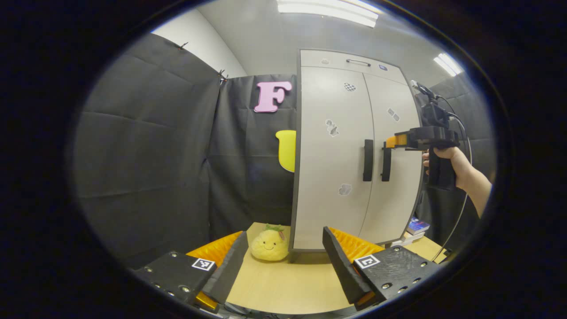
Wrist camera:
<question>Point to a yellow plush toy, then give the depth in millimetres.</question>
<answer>[269, 245], 525 millimeters</answer>
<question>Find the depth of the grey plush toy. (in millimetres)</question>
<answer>no grey plush toy in view</answer>
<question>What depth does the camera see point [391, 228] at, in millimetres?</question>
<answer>about 405 millimeters</answer>
